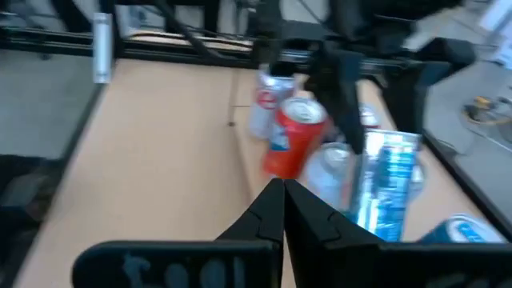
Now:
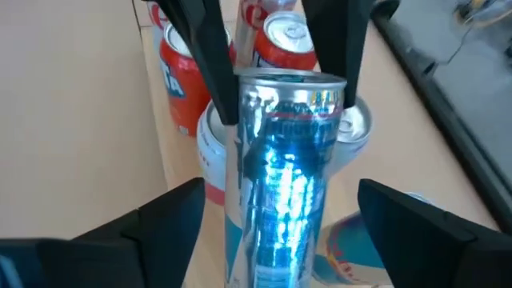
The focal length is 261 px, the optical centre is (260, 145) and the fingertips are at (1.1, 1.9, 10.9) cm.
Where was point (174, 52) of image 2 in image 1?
[289, 119]
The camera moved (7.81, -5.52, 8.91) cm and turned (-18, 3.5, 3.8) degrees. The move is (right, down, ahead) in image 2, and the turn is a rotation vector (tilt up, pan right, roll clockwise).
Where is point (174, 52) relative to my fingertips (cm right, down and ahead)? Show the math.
Match in image 1: (289, 119)
Lens distortion: small
Corrected for the turn = (289, 119) rotated by (18, -3.5, -3.8) degrees = (270, 29)
Shift in x = 270 − 174 = 96 px
Pixels from centre = 270 − 260 = 10 px
Depth = (focal length × move right − pixels from centre × move ahead) ÷ shift = (261 × 7.81 − 10 × 8.91) ÷ 96 = (2038.41 − 89.1) ÷ 96 = 1949.31 ÷ 96 = 20.3 cm
Right of the camera = (x − centre x) × depth ÷ focal length = (174 − 260) × 20.3 ÷ 261 = -6.7 cm
Down from the camera = (y − centre y) × depth ÷ focal length = (52 − 145) × 20.3 ÷ 261 = -7.2 cm
Offset = (right, down, depth) − fingertips = (-6.7, -7.2, 20.3) − (1.1, 1.9, 10.9) = (-7.8, -9.1, 9.4) cm
If I closed now, would that point be between the fingertips? no
